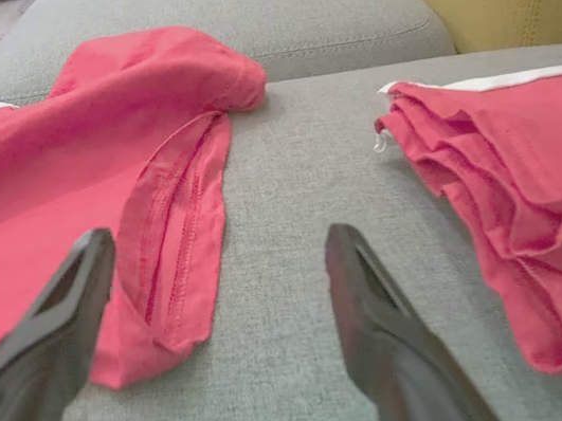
1. Is the gap between the camera and the spot at 4,259 smaller than 410 millimeters?
a. Yes b. No
a
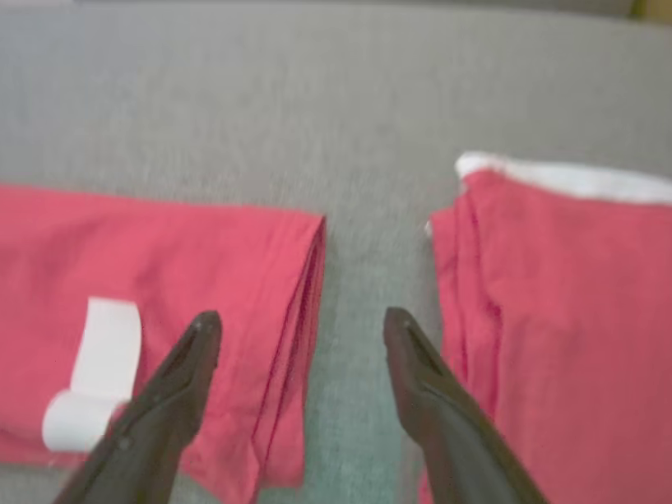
2. Is the gap between the camera and the spot at 325,400 smaller than 70 millimeters?
a. Yes b. No
b
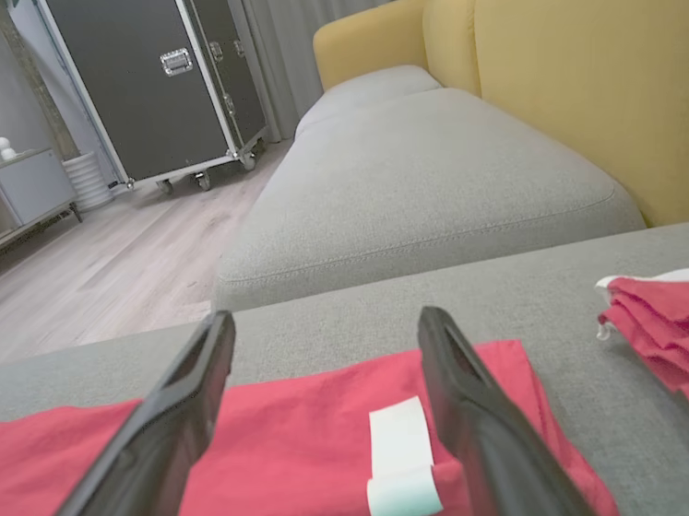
3. Is the gap between the camera and the spot at 4,176 smaller than 4000 millimeters?
a. No b. Yes
b
